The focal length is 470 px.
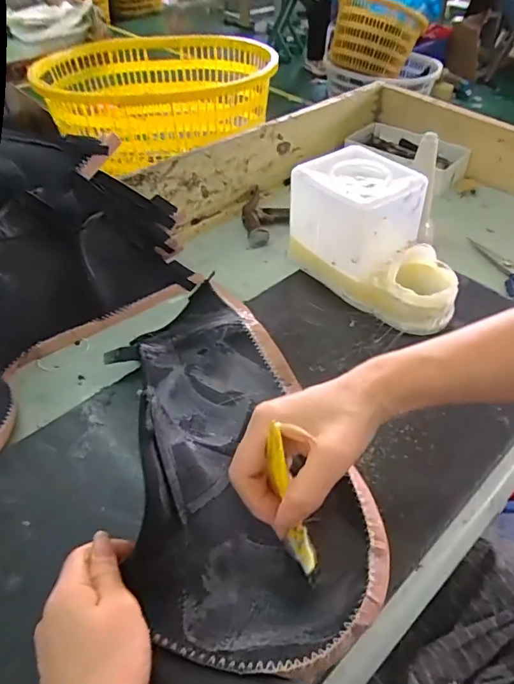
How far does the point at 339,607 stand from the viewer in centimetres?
31.6

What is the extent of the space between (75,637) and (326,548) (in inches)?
6.77

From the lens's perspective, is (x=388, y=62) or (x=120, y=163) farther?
(x=388, y=62)

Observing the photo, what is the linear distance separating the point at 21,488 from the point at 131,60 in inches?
56.74

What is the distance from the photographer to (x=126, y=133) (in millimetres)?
1172

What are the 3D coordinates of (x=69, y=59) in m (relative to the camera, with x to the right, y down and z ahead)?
(-0.536, -0.811, 1.352)

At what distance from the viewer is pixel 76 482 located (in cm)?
39.1

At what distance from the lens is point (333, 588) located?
12.78 inches

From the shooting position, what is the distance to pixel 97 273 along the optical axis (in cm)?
54.2

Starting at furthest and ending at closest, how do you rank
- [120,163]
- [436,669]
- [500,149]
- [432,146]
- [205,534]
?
[120,163], [500,149], [432,146], [436,669], [205,534]

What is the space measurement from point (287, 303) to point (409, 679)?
0.361 metres

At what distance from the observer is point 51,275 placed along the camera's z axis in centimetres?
50.7

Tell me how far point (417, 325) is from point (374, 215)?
12.3cm

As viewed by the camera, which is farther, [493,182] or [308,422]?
[493,182]

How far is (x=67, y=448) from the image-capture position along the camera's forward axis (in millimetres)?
412

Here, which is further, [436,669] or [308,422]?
[436,669]

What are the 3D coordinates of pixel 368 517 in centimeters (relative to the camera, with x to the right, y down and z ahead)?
(8.3, 13.1, 35.2)

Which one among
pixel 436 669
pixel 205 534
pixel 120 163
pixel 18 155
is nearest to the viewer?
pixel 205 534

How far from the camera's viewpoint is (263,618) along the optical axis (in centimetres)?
31.4

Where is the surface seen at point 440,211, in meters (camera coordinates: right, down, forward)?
(0.278, -0.197, 0.712)

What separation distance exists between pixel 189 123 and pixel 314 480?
48.53 inches

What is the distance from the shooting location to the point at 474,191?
2.485ft

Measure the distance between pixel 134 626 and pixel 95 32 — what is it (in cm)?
163.6
